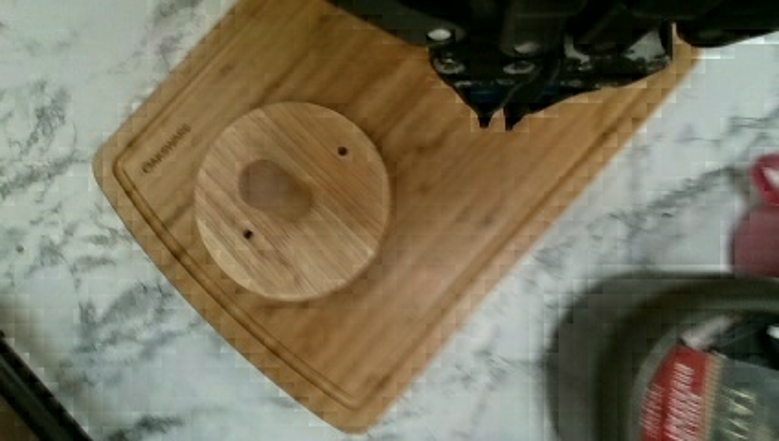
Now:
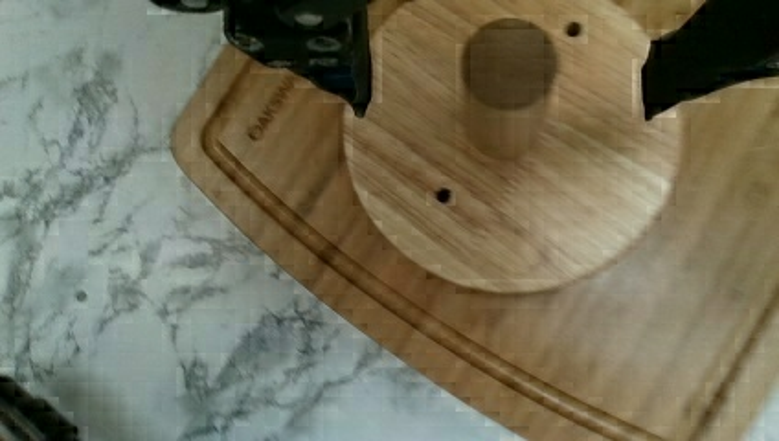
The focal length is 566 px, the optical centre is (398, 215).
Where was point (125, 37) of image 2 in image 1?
[76, 79]
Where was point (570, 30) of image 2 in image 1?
[341, 151]
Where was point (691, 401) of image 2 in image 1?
[370, 376]
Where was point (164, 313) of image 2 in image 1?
[73, 270]
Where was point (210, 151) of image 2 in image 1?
[117, 173]
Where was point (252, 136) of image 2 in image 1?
[145, 170]
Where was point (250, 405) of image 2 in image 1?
[119, 338]
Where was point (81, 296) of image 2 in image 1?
[20, 249]
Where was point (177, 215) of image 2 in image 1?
[92, 208]
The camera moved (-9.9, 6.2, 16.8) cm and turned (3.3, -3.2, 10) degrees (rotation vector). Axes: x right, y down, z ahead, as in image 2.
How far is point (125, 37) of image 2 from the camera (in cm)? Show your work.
Same point in image 1: (76, 79)
Lens distortion: small
Corrected for the turn = (76, 79) rotated by (-3.3, 3.2, -10) degrees = (104, 169)
Disparity in y = 169 - 37 = 132 px
Pixels from centre = 169 - 215 = -46 px
Depth = (focal length * move down - pixels from centre * move ahead) / disparity = (566 * 6.2 - (-46) * 16.8) / 132 = (3509.2 - (-772.8)) / 132 = 4282 / 132 = 32.4 cm
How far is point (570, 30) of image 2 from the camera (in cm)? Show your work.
Same point in image 1: (341, 151)
Lens distortion: small
Corrected for the turn = (341, 151) rotated by (-3.3, 3.2, -10) degrees = (365, 192)
Disparity in x = 365 - 570 = -205 px
Pixels from centre = 365 - 398 = -33 px
Depth = (focal length * move right - pixels from centre * move ahead) / disparity = (566 * (-9.9) - (-33) * 16.8) / (-205) = (-5603.4 - (-554.4)) / (-205) = -5049 / (-205) = 24.6 cm
